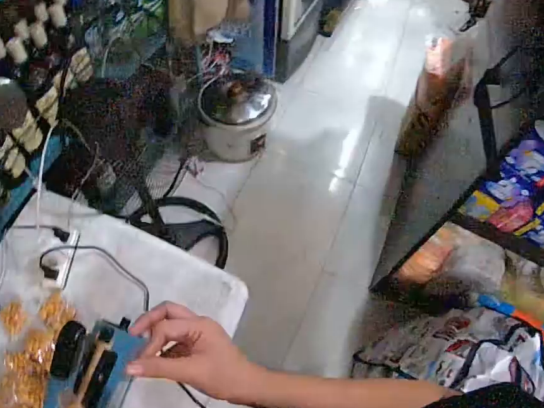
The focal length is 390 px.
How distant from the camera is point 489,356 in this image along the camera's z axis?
647mm

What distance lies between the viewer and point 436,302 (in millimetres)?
1067

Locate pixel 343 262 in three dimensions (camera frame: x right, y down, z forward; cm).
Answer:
(27.1, 22.0, 144.3)

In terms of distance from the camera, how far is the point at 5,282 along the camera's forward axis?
568 millimetres

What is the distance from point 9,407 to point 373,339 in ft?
3.44

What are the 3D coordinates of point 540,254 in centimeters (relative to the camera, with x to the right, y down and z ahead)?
(69.6, 13.1, 82.7)

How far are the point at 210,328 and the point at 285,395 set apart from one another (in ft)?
0.27

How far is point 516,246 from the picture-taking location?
2.796ft

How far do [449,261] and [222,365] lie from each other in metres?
0.94

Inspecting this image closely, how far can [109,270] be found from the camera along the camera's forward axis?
0.61m

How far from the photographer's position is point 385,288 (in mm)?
1283

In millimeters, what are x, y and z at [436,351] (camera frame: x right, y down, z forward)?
(367, 324, 764)

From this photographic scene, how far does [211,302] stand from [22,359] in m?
0.33

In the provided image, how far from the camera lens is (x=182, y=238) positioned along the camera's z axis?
1.35 m

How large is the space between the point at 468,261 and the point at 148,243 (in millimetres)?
867

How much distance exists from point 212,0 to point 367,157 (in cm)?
92.2

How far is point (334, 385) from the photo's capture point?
0.29m

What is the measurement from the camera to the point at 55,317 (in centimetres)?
53.8
